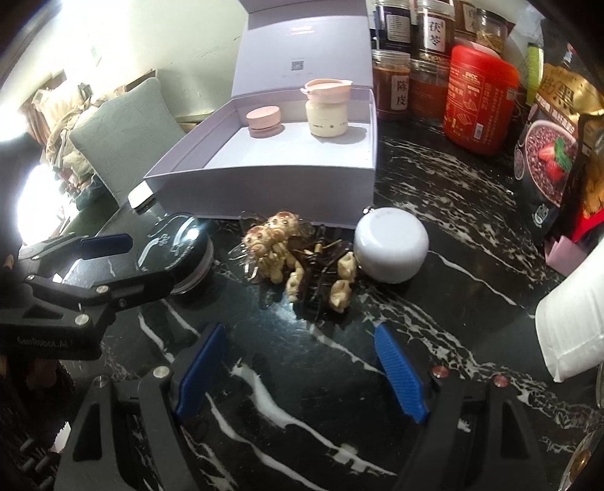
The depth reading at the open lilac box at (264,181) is 167 mm.
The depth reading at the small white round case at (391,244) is 131 mm.
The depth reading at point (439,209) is 187 mm.
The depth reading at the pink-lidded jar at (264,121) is 284 mm.
